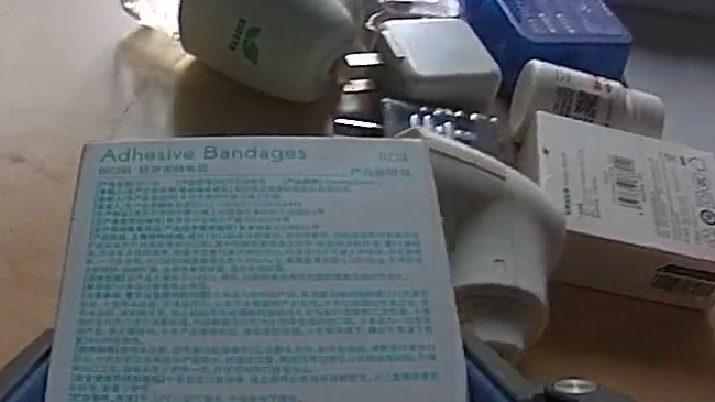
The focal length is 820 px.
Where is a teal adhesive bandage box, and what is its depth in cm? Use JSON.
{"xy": [252, 308], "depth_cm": 12.4}
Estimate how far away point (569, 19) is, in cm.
30.6
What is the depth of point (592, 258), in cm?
23.4
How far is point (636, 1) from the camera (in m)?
0.373
